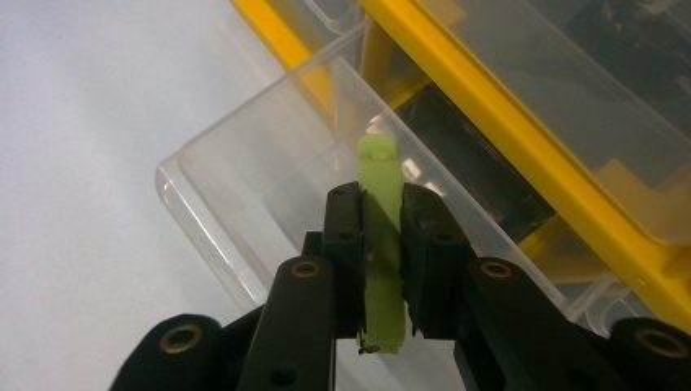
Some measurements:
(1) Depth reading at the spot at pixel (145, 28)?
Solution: about 25.1 centimetres
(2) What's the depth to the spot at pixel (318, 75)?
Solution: about 12.9 centimetres
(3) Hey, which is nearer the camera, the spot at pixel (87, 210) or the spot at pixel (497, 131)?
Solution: the spot at pixel (497, 131)
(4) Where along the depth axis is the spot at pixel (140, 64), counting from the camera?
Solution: about 24.3 centimetres
